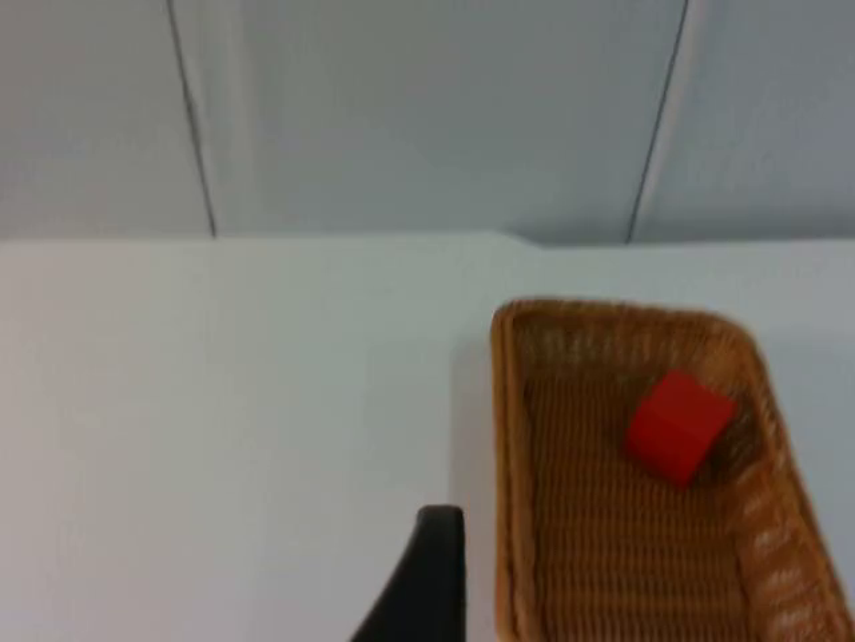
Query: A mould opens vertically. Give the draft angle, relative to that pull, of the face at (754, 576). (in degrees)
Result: roughly 19 degrees
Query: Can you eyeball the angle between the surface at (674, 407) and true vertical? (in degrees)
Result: roughly 89 degrees
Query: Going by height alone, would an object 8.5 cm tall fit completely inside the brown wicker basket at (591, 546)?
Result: no
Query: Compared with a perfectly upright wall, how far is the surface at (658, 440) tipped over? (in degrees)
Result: roughly 1 degree
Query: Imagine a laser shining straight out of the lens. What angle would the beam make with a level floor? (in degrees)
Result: roughly 42 degrees
